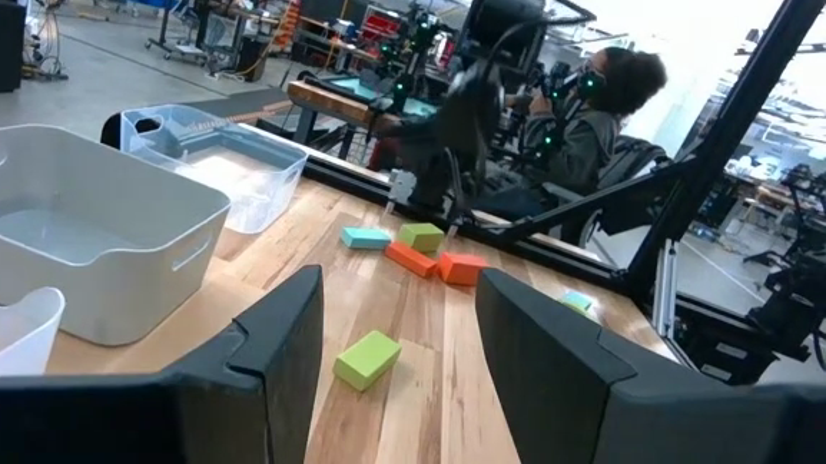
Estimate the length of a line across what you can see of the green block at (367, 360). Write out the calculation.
True size ≈ 3.0 cm
Opposite edges: (353, 344), (379, 373)
Apparent size = sqrt((379 - 353)^2 + (373 - 344)^2) = 39 px
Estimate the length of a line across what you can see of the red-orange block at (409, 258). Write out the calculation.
True size ≈ 6.5 cm
Opposite edges: (388, 246), (433, 271)
Apparent size = sqrt((433 - 388)^2 + (271 - 246)^2) = 51 px
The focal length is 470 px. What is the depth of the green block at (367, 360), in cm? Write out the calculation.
Depth = focal length * true size / apparent size = 470 * 3.0 / 39 = 36.2 cm
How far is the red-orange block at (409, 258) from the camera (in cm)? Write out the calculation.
Depth = focal length * true size / apparent size = 470 * 6.5 / 51 = 59.9 cm
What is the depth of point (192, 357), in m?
0.065
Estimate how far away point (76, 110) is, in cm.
319.6
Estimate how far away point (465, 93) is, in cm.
60.0
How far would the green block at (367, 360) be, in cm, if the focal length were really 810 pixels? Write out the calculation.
Depth = focal length * true size / apparent size = 810 * 3.0 / 39 = 62.3 cm
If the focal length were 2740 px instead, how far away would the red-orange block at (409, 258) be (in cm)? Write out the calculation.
Depth = focal length * true size / apparent size = 2740 * 6.5 / 51 = 349.2 cm
